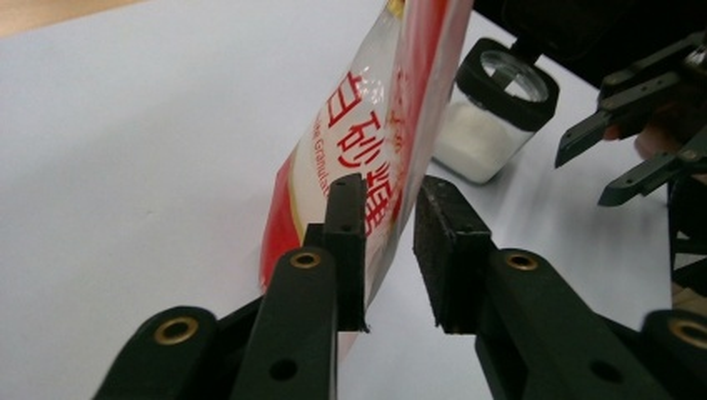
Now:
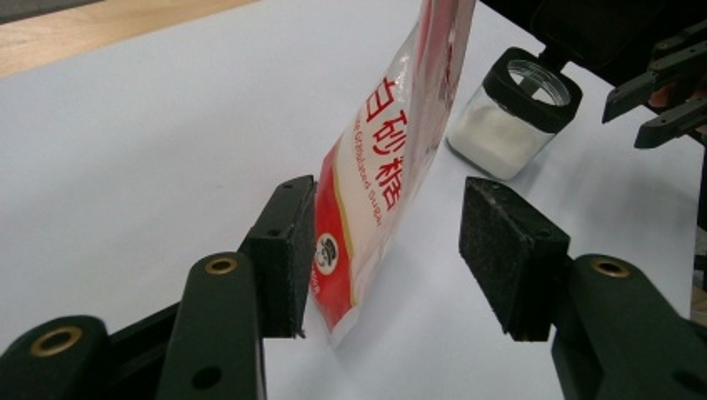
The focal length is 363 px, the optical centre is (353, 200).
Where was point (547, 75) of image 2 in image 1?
[521, 68]
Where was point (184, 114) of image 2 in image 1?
[99, 123]
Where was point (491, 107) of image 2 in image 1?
[463, 104]
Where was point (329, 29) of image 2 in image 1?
[278, 19]
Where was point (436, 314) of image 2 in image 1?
[415, 348]
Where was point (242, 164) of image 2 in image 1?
[175, 182]
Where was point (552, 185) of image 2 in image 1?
[528, 186]
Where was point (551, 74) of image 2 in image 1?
[525, 66]
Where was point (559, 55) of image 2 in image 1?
[533, 46]
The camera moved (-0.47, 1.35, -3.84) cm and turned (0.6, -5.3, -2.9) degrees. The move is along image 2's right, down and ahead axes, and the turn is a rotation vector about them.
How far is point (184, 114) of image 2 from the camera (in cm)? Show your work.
Same point in image 1: (99, 123)
Lens distortion: small
Without the rotation = (99, 123) rotated by (-0.6, 5.3, 2.9) degrees = (150, 120)
Parallax in x = 150 − 184 = -34 px
Pixels from centre = 150 − 353 = -203 px
Depth = (focal length × move right − pixels from centre × move ahead) / parallax = (363 × (-0.47) − (-203) × (-3.84)) / (-34) = (-170.61 − 779.52) / (-34) = -950.13 / (-34) = 27.9 cm
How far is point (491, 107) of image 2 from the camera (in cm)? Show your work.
Same point in image 1: (463, 104)
Lens distortion: small
Without the rotation = (463, 104) rotated by (-0.6, 5.3, 2.9) degrees = (505, 112)
Parallax in x = 505 − 491 = 14 px
Pixels from centre = 505 − 353 = 152 px
Depth = (focal length × move right − pixels from centre × move ahead) / parallax = (363 × (-0.47) − 152 × (-3.84)) / 14 = (-170.61 − (-583.68)) / 14 = 413.07 / 14 = 29.5 cm
